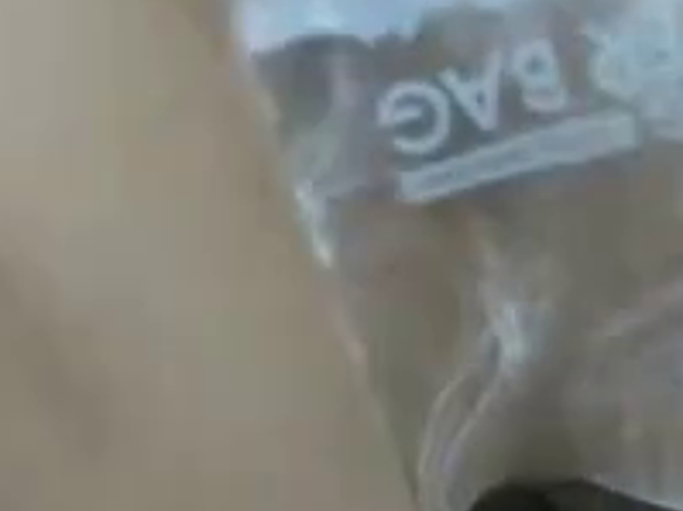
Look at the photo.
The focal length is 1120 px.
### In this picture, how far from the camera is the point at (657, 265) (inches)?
3.8 in

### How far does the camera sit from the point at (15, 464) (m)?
0.100 m

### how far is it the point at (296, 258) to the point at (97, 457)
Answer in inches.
1.0 in

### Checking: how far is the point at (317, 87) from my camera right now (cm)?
9.5 cm

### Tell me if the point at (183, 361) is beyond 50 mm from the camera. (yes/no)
yes

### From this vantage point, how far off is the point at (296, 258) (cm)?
9.4 cm

